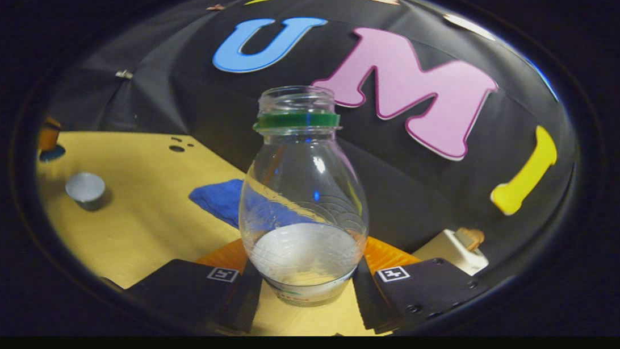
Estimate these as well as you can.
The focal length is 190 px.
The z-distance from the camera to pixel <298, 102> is 7 centimeters.
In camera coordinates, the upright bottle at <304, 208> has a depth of 7 centimeters.
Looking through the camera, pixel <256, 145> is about 46 centimeters away.
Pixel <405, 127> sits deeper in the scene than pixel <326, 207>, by 26 centimeters.
